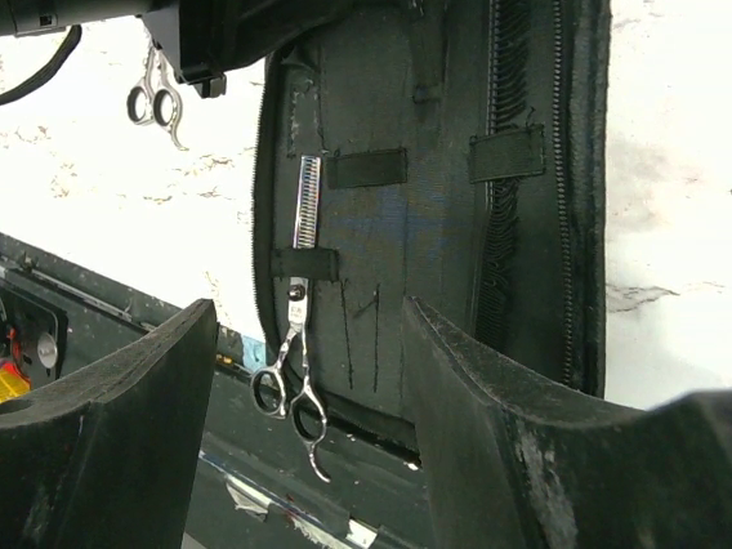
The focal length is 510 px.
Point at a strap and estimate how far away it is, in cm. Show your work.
Location: (366, 169)
Edges: (365, 152), (368, 185)
Apparent span = √((368 - 365)² + (185 - 152)²) = 33 px
Actual span ≈ 1.6 cm
Depth = focal length · actual span / apparent span = 510 · 1.6 / 33 = 24.7 cm
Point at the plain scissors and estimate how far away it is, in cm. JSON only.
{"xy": [154, 97], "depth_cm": 33.7}
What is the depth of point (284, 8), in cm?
21.5
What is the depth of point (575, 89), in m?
0.188
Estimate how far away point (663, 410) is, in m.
0.038
